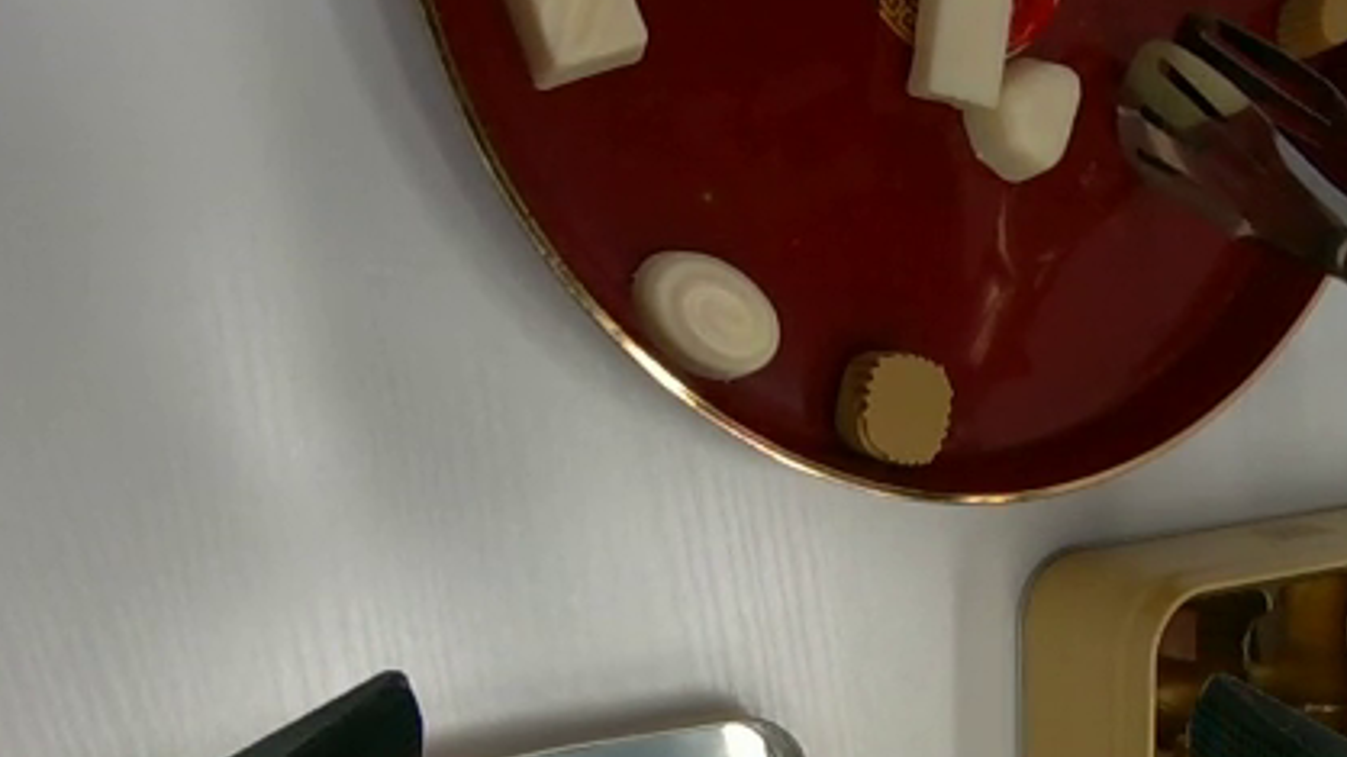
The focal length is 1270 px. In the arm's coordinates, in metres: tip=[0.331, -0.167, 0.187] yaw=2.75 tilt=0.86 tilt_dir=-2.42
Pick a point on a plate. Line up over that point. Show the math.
Plate: at (1090, 317)
Going straight down, the gripper lands at: (472, 543)
Offset right in the picture: about 0.180 m
Offset up in the picture: about 0.057 m
Picture right, in the arm's axes = (cos(yaw), sin(yaw)) = (cos(2.75), sin(2.75)) = (-0.924, 0.382)
Picture up, in the arm's axes = (-sin(yaw), cos(yaw)) = (-0.382, -0.924)
Move = offset right * picture right + offset up * picture up = 0.180 * (-0.924, 0.382) + 0.057 * (-0.382, -0.924) = (-0.188, 0.016) m
Goal = tip + move = (0.331, -0.167) + (-0.188, 0.016) = (0.143, -0.151) m
Distance to move = sqrt((-0.188)^2 + 0.016^2) = 0.189 m
Lined up before the move (within 0.02 m)? 0.189 >= 0.02, so no
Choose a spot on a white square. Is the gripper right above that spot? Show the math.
White square: at (575, 8)
Going straight down, the gripper lands at: (472, 543)
Offset right in the picture: about 0.021 m
Offset up in the picture: about 0.119 m
Picture right, in the arm's axes = (cos(yaw), sin(yaw)) = (cos(2.75), sin(2.75)) = (-0.924, 0.382)
Picture up, in the arm's axes = (-sin(yaw), cos(yaw)) = (-0.382, -0.924)
Move = offset right * picture right + offset up * picture up = 0.021 * (-0.924, 0.382) + 0.119 * (-0.382, -0.924) = (-0.065, -0.102) m
Goal = tip + move = (0.331, -0.167) + (-0.065, -0.102) = (0.266, -0.269) m
Distance to move = sqrt((-0.065)^2 + (-0.102)^2) = 0.121 m
Lined up (within 0.02 m)? 0.121 >= 0.02, so no
